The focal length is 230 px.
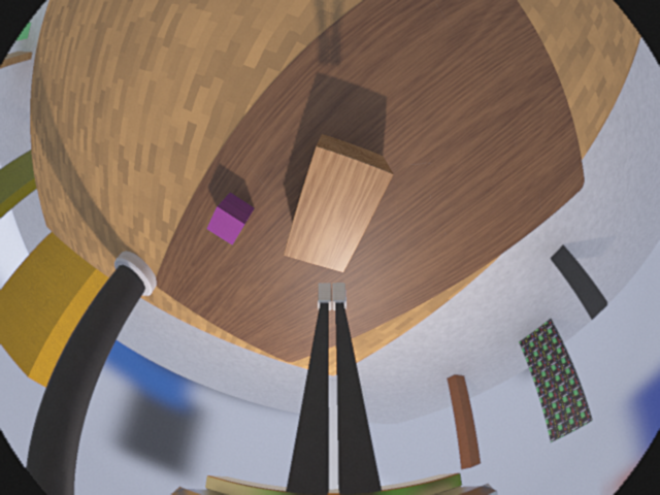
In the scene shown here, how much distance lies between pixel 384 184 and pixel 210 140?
0.554 ft

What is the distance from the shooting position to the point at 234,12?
0.115 metres

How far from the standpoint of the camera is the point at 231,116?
17.8cm

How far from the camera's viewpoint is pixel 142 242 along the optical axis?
0.909 ft

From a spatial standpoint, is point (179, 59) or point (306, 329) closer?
point (179, 59)

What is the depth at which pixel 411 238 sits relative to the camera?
25.0 cm

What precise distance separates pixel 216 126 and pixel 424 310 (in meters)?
0.363

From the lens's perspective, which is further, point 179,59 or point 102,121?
point 102,121

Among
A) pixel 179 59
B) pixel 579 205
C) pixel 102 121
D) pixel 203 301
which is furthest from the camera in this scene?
pixel 579 205

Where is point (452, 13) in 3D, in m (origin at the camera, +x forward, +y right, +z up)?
(0.106, 0.103, 0.197)

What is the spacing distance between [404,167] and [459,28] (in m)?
0.148

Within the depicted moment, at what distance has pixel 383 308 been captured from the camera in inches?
12.91

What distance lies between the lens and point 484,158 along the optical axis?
0.186 m

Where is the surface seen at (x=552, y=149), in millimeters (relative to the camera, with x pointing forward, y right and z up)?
(162, 252, 112)

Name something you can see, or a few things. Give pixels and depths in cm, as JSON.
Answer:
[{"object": "block", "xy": [336, 203], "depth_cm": 17.5}]

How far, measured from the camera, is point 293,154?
0.656 feet

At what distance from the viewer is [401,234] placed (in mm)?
248

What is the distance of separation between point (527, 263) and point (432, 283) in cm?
155.5
